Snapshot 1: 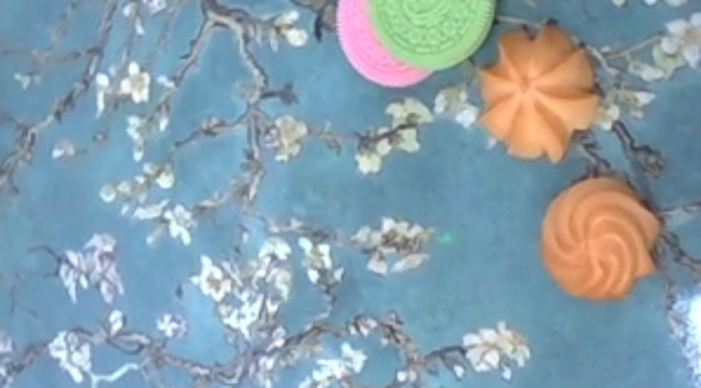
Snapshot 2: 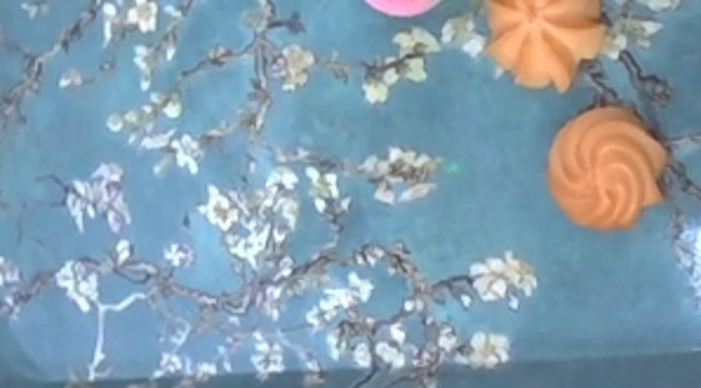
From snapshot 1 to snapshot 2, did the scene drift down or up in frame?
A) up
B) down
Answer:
A
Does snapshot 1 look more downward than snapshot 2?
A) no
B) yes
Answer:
A
